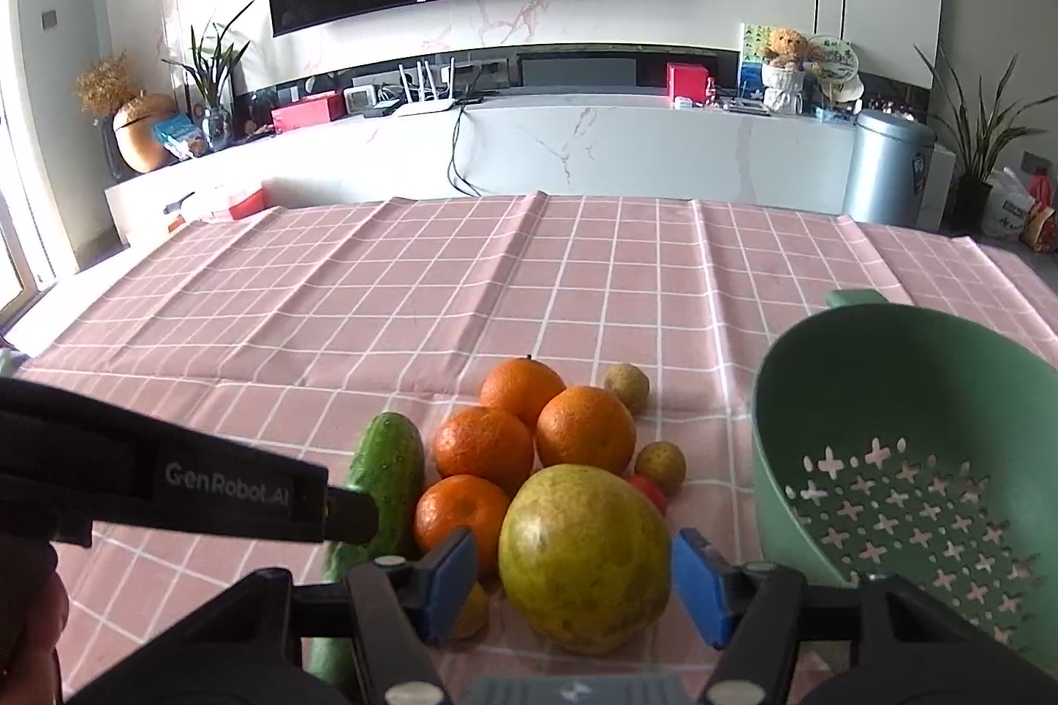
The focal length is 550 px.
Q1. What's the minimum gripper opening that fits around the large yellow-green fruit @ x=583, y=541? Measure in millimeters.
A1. 65

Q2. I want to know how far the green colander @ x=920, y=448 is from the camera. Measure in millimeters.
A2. 261

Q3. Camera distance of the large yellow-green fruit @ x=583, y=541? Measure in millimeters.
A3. 173

